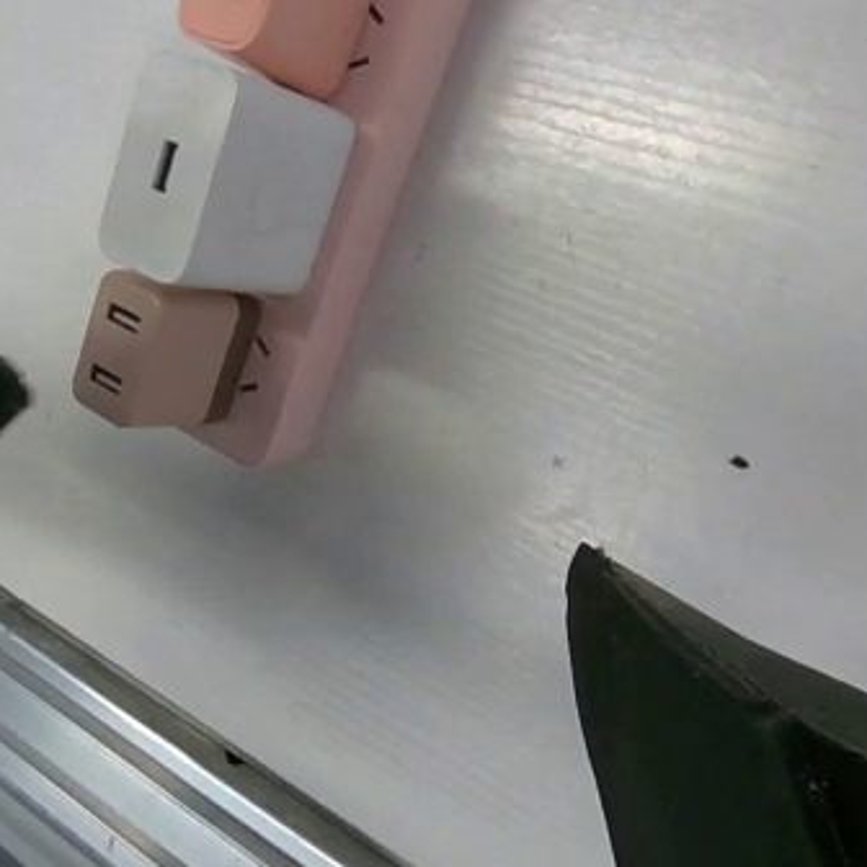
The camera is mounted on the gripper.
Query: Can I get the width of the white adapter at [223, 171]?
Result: 2.4 inches
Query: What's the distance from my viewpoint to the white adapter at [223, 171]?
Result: 9.6 inches
